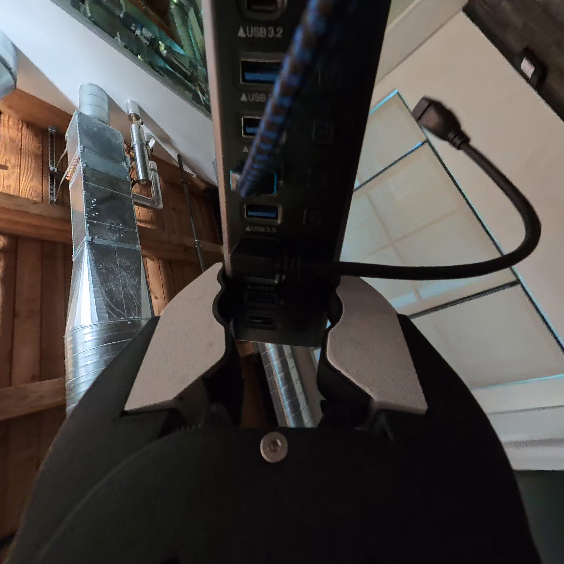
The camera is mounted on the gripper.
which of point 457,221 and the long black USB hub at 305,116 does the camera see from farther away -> point 457,221
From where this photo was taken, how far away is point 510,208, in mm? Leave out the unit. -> 1923
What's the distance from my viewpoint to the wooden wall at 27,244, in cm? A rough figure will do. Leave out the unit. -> 176
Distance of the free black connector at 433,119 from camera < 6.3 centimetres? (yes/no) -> No
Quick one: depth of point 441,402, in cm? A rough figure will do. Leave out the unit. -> 6
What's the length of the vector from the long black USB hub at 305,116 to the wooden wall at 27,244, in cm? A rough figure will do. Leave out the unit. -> 256
